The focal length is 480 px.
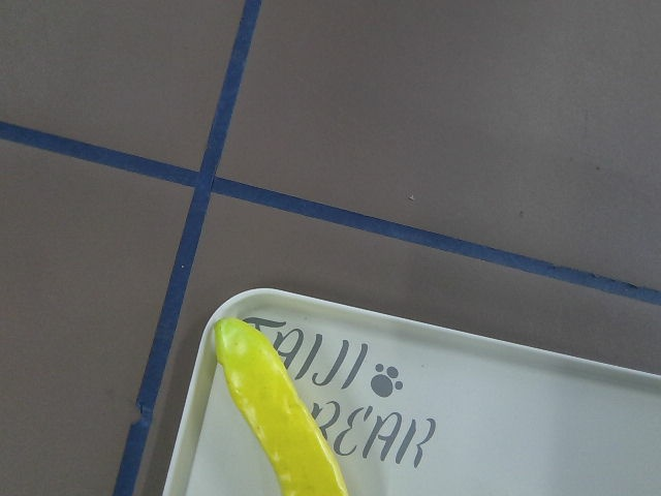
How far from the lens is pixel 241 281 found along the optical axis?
0.929 feet

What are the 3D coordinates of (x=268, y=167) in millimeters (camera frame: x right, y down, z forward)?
(-39, -51, 296)

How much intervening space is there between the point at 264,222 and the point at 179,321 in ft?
0.249

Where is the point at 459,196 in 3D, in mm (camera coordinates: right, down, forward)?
(85, -36, 318)

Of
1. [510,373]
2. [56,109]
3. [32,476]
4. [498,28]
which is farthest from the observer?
[498,28]

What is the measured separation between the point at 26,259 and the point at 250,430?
156 millimetres

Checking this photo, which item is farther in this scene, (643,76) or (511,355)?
(643,76)

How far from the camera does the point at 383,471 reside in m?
0.282

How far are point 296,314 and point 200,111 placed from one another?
0.449 ft

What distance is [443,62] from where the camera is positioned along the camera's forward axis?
330mm

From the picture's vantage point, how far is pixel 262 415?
25.0 cm

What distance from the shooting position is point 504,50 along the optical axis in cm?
34.1

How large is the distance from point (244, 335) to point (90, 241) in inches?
4.08

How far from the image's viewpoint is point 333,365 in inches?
11.22

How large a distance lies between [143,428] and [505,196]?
0.871 ft

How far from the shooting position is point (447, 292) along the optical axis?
0.307 metres

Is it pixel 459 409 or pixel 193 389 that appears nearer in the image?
pixel 193 389

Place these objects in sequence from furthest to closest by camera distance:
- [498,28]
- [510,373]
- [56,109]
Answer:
[498,28] > [510,373] > [56,109]

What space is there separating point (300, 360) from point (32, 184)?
18.1 cm

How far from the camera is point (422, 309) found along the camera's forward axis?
0.303 meters

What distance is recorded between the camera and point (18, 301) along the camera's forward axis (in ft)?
0.851

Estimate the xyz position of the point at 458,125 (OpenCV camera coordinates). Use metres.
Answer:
(0.086, -0.085, 0.325)

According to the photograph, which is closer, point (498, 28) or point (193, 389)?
point (193, 389)
